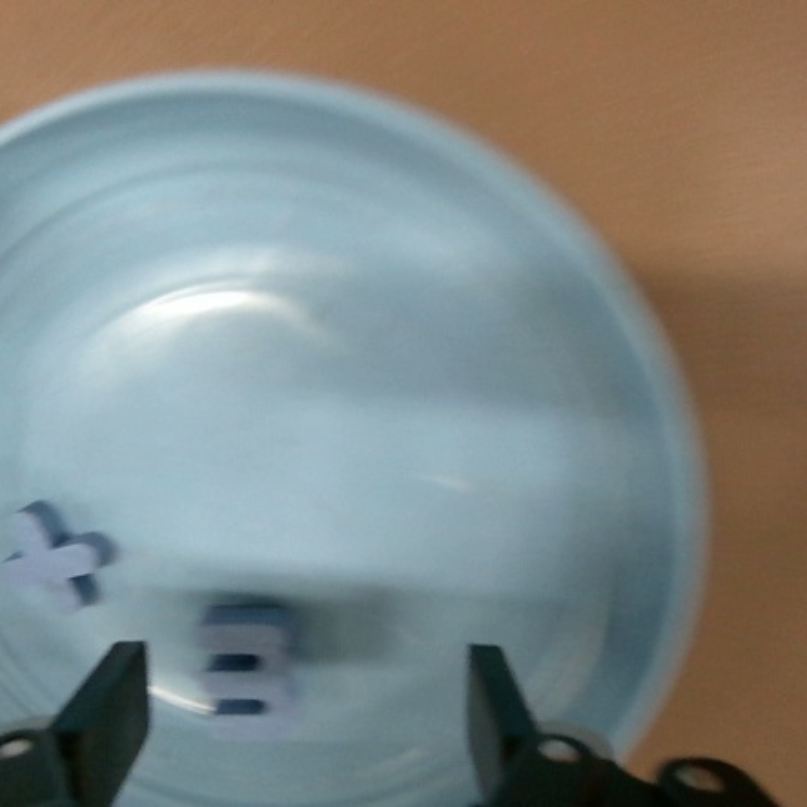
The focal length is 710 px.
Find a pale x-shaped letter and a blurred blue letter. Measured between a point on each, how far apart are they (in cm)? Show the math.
Pale x-shaped letter: at (53, 563), depth ≈ 17.6 cm
Blurred blue letter: at (250, 656), depth ≈ 18.4 cm
Difference in the image plane ≈ 5.5 cm
Depth difference = 18.4 − 17.6 = 0.8 cm
Total distance = √(difference in the image plane² + depth difference²) = √(5.5² + 0.8²) = 5.6 cm
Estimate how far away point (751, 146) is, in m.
0.152
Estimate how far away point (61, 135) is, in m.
0.138
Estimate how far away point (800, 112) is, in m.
0.150
